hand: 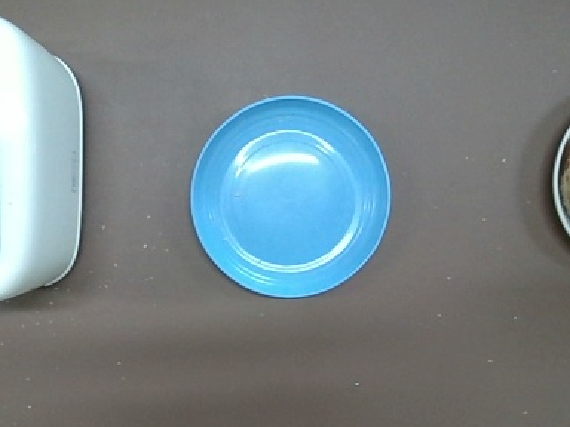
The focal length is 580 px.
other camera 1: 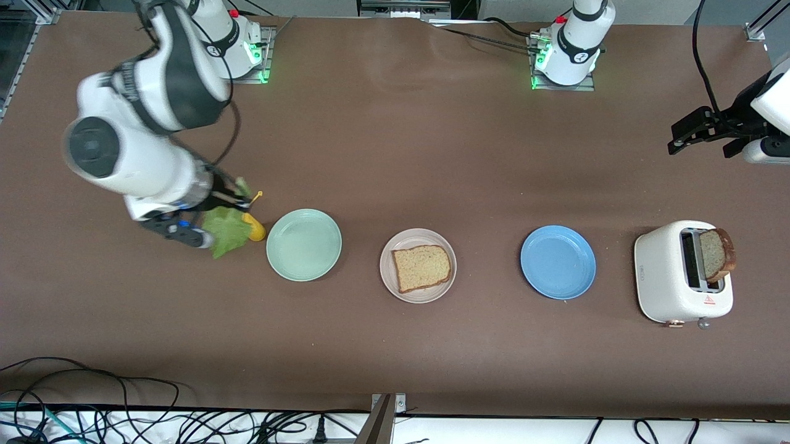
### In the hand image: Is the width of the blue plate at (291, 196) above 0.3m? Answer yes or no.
No.

